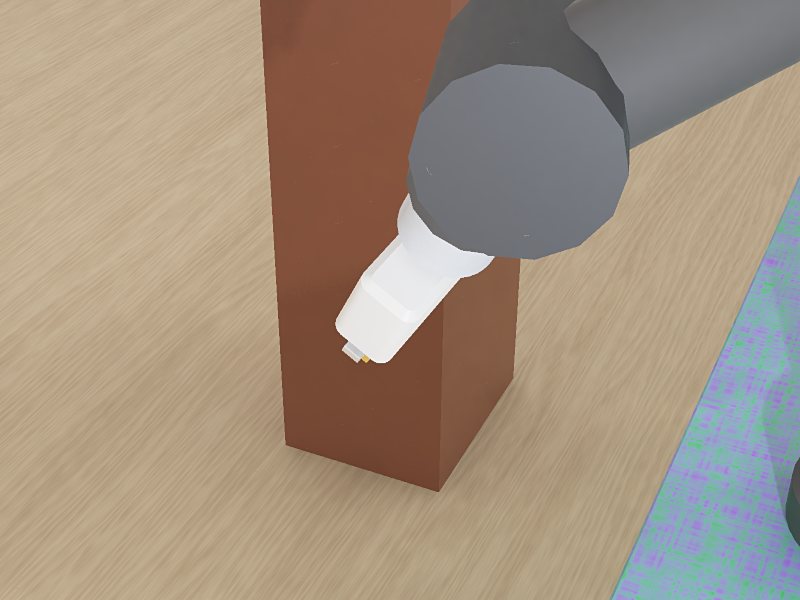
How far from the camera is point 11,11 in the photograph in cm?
355.6

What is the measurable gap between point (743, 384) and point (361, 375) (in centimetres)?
97.4

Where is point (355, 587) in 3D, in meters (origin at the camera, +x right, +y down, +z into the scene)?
(-0.060, 0.389, 1.810)

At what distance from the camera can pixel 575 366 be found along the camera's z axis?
2.232 m

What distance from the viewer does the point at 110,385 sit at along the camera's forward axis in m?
2.185

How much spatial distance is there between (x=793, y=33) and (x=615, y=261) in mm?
1931

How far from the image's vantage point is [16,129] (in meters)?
2.968

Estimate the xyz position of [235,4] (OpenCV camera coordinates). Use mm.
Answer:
(-443, -796, 3602)

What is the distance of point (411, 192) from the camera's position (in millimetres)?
654

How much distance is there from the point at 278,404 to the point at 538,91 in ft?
5.370

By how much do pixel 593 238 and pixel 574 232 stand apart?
6.640ft

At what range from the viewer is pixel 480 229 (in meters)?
0.586

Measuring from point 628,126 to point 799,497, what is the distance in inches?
13.84

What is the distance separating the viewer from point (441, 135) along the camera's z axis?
22.21 inches

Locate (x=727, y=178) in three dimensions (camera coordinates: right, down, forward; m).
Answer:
(0.682, -0.253, 2.785)

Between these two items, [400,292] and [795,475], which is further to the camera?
[795,475]

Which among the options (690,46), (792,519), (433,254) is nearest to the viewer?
(690,46)

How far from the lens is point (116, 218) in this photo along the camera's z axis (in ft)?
8.661

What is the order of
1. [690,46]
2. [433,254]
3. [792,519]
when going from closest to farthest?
[690,46] < [433,254] < [792,519]

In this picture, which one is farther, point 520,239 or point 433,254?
point 433,254

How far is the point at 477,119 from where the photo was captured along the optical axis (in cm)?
55.8

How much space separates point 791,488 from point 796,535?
0.030 m

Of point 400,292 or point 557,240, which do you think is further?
point 400,292
